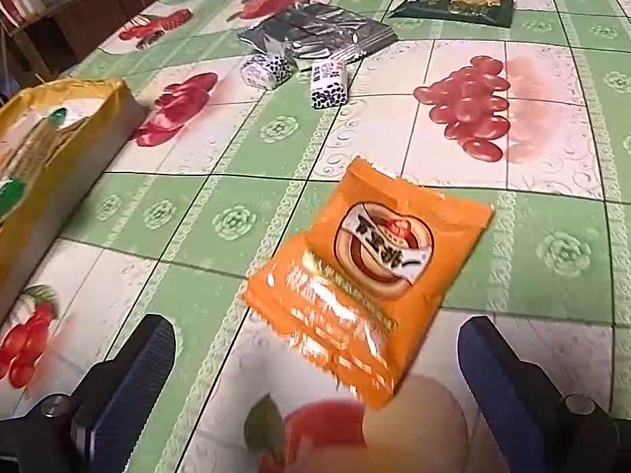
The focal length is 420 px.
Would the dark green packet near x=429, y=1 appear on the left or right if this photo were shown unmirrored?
Right.
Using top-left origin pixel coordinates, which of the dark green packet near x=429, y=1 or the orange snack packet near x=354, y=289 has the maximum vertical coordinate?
The orange snack packet.
